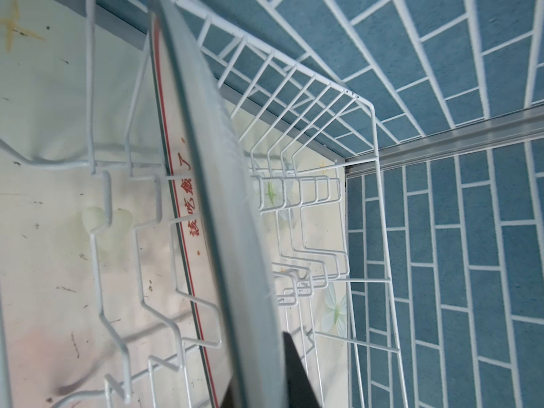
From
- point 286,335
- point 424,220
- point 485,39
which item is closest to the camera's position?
point 286,335

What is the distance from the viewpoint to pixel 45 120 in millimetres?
157

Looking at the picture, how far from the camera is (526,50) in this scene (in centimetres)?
25.4

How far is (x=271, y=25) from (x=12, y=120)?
21.5 cm

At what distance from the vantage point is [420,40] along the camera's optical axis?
0.793 feet

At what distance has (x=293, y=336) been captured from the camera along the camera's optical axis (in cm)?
31.7

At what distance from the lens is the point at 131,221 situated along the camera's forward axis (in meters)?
0.189

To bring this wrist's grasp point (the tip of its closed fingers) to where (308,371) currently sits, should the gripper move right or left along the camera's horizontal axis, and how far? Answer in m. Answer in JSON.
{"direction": "right", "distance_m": 0.056}

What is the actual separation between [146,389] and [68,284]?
0.334 ft

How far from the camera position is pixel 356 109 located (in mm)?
354

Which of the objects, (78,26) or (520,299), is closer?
(78,26)

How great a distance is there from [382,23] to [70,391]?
14.79 inches

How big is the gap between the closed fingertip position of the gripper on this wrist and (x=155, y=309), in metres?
0.144

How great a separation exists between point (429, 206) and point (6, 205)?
0.555 metres

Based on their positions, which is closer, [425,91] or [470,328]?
[425,91]

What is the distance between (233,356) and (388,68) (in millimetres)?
321

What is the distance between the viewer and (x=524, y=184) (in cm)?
36.4

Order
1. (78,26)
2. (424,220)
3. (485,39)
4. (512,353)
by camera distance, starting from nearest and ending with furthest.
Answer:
(78,26), (485,39), (512,353), (424,220)

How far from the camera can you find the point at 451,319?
0.393m

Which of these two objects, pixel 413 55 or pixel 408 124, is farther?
pixel 408 124

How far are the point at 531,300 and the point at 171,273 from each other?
0.486 m

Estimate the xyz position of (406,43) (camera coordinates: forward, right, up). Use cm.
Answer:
(24.4, 13.6, 15.2)

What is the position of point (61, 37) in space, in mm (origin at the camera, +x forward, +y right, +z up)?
(170, -159, 116)

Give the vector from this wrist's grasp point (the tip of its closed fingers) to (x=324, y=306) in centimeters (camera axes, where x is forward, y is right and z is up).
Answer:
(29.0, 9.0, -10.7)

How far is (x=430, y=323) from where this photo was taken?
41.1cm

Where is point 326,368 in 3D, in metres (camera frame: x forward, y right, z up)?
(0.368, 0.087, -0.248)

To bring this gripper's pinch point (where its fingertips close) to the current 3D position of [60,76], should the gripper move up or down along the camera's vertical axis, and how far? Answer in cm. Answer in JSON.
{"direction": "up", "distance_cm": 14.2}
